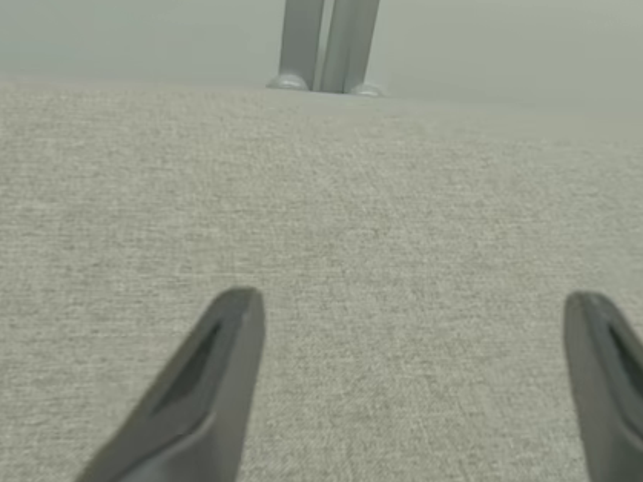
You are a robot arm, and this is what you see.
[request] Pick the nearer of pixel <20, 395> and pixel <447, 257>.
[reply] pixel <20, 395>
[request] How far is pixel <505, 146> from pixel <550, 88> in cm?
[reply] 41.5 cm
[request] distance camera pixel <296, 445>
(Unit: cm)
[reply] 17.7 cm
[request] Is pixel <347, 277> nearer to the camera than pixel <505, 146>, or the other way round?
[reply] pixel <347, 277>
